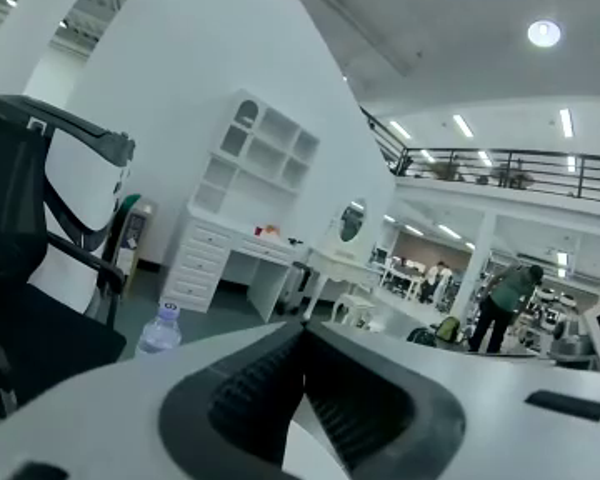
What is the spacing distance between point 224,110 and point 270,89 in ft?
1.75

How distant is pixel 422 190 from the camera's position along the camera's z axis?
499.0 cm

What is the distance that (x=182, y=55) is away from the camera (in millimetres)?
1710

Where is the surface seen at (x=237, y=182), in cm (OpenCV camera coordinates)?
(-57.2, -51.6, 220.0)

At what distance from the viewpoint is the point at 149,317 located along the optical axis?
1544mm

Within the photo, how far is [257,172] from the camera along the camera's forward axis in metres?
2.23

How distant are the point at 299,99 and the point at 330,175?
37.00 inches

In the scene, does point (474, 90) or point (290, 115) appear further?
point (474, 90)

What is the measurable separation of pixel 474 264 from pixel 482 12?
4794 mm

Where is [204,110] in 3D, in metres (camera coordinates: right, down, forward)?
(-0.863, -1.132, 1.958)

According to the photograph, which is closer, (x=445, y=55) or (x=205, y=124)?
(x=205, y=124)

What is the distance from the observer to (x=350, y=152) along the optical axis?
2893mm

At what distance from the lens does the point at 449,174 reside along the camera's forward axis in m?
5.01

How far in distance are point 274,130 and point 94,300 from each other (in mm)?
1956

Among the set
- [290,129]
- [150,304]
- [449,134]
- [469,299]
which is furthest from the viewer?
[449,134]

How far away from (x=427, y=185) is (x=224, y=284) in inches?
173.60

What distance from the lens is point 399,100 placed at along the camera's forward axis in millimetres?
5899

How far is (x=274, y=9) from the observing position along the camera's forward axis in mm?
1914

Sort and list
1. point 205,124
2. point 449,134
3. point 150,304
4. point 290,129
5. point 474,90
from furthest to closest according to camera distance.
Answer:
point 449,134 > point 474,90 > point 290,129 > point 205,124 > point 150,304

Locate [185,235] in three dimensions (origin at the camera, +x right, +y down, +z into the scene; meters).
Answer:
(-0.816, -0.015, 1.714)

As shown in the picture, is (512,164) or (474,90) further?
(474,90)

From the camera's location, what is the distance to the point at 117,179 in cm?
93.2

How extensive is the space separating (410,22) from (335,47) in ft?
7.08
